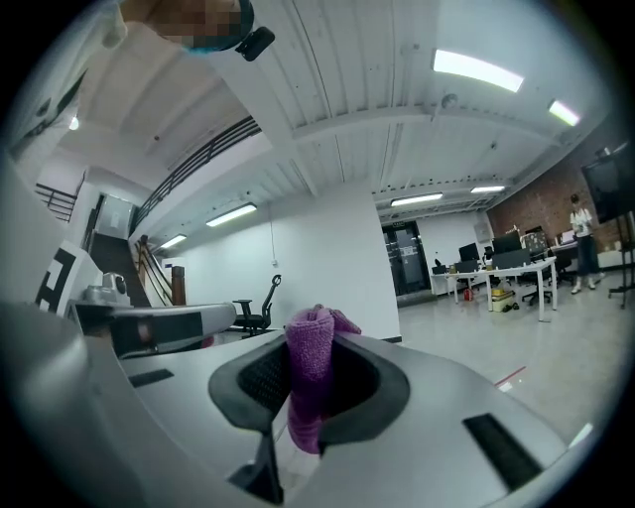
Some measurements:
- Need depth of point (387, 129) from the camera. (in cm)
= 146.5
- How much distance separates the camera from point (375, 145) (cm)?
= 174.4
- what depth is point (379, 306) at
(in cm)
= 208.9
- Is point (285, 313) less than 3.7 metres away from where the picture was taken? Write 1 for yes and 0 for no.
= 1
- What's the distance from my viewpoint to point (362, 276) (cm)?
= 221.7
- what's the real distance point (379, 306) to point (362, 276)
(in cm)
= 51.9
